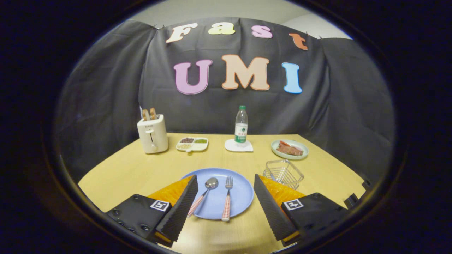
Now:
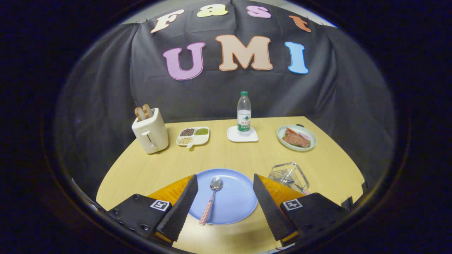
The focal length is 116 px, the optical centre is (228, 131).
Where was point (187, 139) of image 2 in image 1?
[186, 145]
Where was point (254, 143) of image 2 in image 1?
[249, 152]
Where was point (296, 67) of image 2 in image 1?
[290, 87]
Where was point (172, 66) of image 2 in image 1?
[180, 80]
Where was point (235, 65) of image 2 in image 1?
[236, 84]
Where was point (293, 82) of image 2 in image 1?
[288, 102]
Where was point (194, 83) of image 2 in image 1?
[197, 98]
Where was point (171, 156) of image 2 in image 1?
[169, 158]
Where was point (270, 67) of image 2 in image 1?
[267, 87]
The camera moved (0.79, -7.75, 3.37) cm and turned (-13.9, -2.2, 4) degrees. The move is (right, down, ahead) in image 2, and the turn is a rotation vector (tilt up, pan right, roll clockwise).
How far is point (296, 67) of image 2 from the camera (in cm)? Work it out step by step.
In image 1: (290, 87)
Lens distortion: too large to triangulate
Depth by eye ≈ 54.9 cm
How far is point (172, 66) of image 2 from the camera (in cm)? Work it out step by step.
In image 1: (180, 80)
Lens distortion: too large to triangulate
Depth by eye ≈ 54.3 cm
